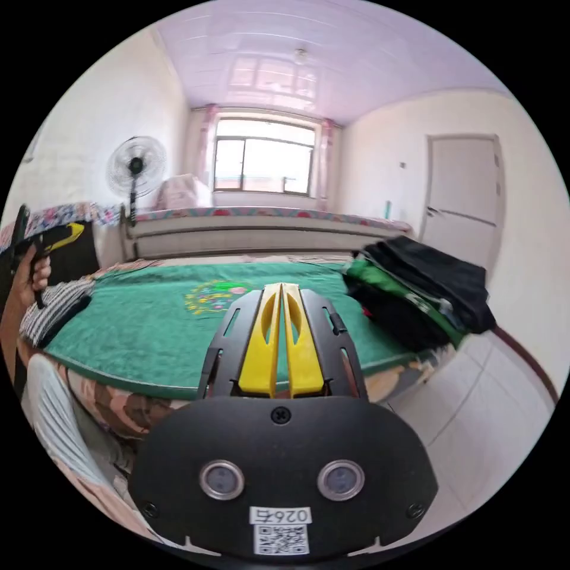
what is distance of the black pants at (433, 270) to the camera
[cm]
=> 47.2 centimeters
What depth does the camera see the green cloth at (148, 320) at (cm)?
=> 54.5 centimeters
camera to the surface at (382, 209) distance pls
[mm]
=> 3155 millimeters
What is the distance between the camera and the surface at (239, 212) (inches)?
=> 75.8 inches
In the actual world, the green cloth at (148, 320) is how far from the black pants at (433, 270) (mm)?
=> 1140 millimeters
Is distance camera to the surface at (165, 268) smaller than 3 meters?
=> yes
